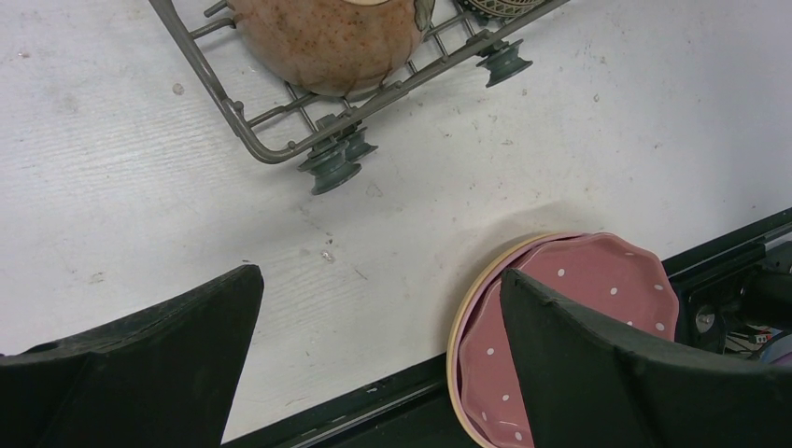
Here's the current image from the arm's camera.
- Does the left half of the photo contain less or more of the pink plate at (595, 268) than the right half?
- Less
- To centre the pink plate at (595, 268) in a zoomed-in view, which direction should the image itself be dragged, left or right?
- Left
